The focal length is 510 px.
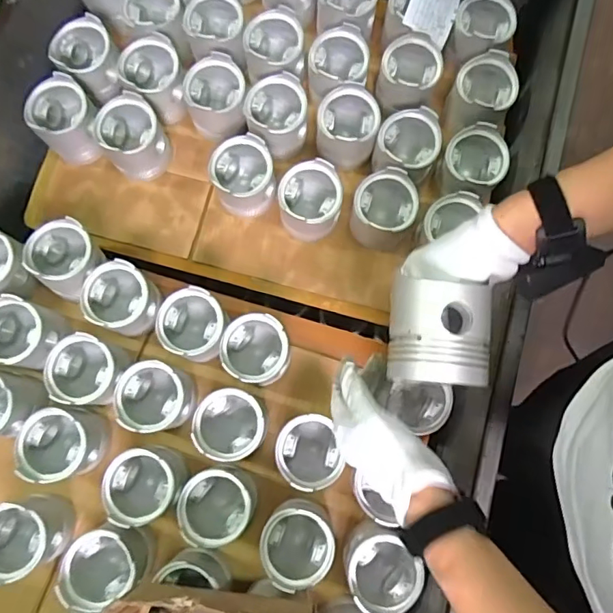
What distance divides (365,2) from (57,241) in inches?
21.31

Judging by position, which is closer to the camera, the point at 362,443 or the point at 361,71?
the point at 362,443

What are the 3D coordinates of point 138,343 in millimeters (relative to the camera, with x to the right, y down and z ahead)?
(-236, 52, 711)

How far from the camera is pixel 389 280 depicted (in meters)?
0.715

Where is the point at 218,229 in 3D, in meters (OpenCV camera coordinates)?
(-0.128, -0.111, 0.735)

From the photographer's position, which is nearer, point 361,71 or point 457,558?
point 457,558

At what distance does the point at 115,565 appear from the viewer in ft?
2.038

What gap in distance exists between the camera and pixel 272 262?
735mm

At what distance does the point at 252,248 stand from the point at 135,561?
42.1cm

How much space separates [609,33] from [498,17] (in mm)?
823

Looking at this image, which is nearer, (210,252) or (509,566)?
(509,566)

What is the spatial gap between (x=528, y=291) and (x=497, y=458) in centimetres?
18.1

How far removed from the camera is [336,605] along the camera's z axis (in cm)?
60.7

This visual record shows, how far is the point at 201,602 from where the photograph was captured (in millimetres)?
485

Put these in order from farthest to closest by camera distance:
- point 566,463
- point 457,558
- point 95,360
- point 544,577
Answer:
1. point 95,360
2. point 544,577
3. point 566,463
4. point 457,558

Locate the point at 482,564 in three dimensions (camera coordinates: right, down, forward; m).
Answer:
(0.120, 0.176, 0.345)

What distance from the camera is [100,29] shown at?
2.316 ft

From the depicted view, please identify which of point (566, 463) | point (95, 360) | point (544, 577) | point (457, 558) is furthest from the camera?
point (95, 360)

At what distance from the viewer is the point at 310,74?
72.9 cm

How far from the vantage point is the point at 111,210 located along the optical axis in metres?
0.737

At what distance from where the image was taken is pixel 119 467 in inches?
23.84

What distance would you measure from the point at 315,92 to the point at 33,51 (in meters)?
0.389

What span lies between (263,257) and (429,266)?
1.111 feet
